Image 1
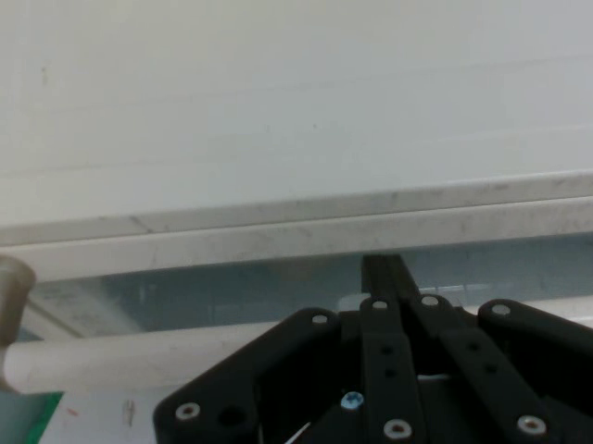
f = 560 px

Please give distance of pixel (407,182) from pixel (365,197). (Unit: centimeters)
Straight line: 1.5cm.

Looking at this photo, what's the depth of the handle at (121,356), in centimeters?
Somewhere near 19.1cm.

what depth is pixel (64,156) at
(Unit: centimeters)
About 20.8cm from the camera.

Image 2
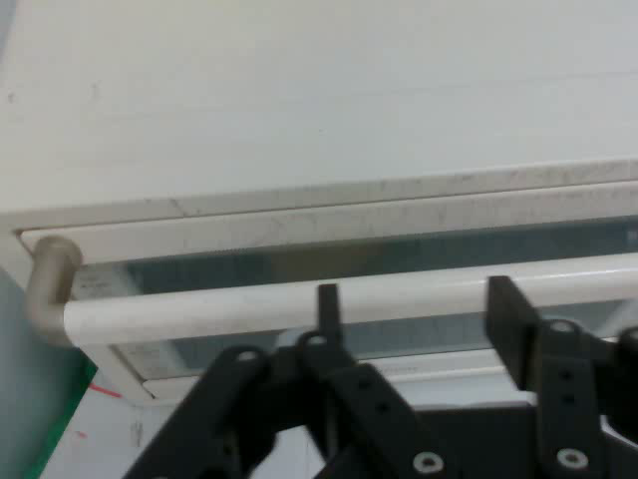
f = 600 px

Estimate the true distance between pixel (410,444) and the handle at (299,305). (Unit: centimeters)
Around 15.8cm, point to point.

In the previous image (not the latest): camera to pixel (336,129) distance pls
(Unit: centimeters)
20.2cm.

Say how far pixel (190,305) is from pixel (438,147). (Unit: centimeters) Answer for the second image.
Close to 12.7cm.

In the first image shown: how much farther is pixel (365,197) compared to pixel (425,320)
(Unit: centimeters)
by 5.1cm

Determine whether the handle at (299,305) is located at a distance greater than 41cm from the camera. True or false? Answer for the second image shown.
False

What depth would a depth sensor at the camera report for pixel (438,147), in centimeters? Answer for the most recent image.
Depth: 26.7cm.

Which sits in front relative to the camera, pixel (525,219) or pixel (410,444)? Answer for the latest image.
The nearer one is pixel (410,444).

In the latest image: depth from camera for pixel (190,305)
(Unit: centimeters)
Maybe 25.4cm.

